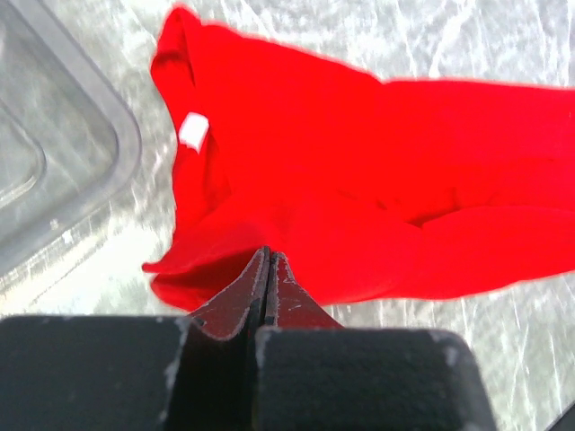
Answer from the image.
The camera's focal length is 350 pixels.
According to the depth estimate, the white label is 28.5 centimetres from the camera.
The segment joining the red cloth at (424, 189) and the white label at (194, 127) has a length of 23.8 centimetres.
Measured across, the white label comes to 2.0 centimetres.
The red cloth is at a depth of 36.7 centimetres.
